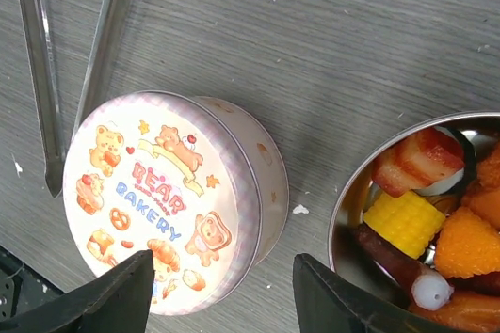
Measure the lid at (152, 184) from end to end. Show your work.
Real size: about 12.7 cm
Edges: (111, 101), (212, 303)
Size in pixels = sqrt((212 - 111)^2 + (303 - 101)^2) = 226 px
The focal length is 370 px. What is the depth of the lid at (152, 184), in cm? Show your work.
Distance from the camera = focal length * real size / size in pixels = 370 * 12.7 / 226 = 20.8 cm
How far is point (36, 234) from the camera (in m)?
0.371
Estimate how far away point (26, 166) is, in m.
0.353
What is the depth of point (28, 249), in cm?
38.2
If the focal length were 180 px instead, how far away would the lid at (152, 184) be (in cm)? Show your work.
Distance from the camera = focal length * real size / size in pixels = 180 * 12.7 / 226 = 10.1 cm
